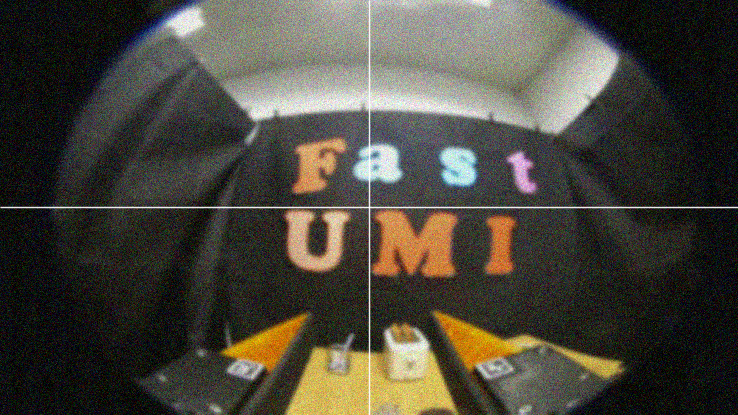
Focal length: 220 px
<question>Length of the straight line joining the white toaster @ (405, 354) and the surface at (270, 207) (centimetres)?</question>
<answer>82.1</answer>
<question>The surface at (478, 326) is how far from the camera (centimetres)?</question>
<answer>68.0</answer>
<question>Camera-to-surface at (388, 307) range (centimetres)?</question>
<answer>73.7</answer>
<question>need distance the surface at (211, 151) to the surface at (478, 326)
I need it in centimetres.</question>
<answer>143.2</answer>
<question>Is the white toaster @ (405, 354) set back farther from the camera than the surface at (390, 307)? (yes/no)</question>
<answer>no</answer>
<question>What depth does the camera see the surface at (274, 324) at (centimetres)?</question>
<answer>73.3</answer>
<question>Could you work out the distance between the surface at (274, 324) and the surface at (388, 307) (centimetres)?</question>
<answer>48.5</answer>
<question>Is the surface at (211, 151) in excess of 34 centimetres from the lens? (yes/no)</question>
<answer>yes</answer>
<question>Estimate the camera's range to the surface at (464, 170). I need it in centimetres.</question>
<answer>91.0</answer>
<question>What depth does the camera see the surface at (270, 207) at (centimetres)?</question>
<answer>90.4</answer>
